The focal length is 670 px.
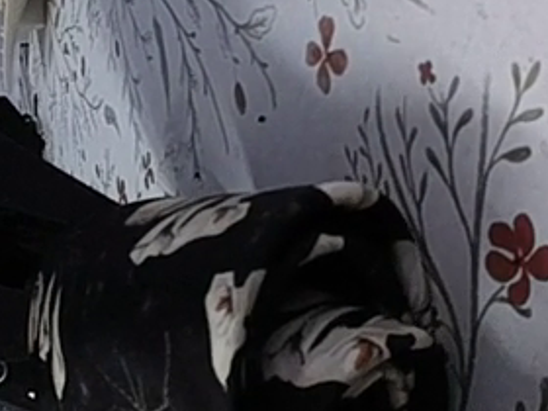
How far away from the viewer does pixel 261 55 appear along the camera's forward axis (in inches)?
5.97

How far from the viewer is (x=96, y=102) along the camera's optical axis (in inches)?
12.48

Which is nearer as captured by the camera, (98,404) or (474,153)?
(474,153)

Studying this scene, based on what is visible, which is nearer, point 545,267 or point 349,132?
point 545,267

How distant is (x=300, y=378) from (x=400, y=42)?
0.055 metres

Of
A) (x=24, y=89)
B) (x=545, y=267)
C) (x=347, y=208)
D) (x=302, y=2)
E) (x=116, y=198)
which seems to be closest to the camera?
(x=545, y=267)

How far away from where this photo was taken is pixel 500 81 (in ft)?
0.284

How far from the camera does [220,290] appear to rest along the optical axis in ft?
0.309

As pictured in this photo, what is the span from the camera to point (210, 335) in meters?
0.092

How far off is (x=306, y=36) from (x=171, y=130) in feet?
0.309

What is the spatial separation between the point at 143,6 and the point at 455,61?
0.541ft

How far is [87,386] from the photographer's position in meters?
0.118

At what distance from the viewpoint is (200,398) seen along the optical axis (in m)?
0.091

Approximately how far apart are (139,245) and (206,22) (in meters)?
0.085

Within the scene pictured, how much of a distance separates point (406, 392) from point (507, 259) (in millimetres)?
25

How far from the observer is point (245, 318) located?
0.293 feet

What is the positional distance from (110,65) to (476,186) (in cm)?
22.5

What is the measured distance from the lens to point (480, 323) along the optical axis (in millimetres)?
96

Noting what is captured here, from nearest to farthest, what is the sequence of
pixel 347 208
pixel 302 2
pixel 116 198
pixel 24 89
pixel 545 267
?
pixel 545 267 < pixel 347 208 < pixel 302 2 < pixel 116 198 < pixel 24 89

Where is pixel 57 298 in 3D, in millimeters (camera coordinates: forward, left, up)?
(136, 45, -20)

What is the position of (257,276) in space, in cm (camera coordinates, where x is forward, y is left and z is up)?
(9.1, 0.2, -1.0)

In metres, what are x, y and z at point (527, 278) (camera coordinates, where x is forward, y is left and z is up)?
(0.086, -0.034, -0.010)

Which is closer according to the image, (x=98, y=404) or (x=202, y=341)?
(x=202, y=341)
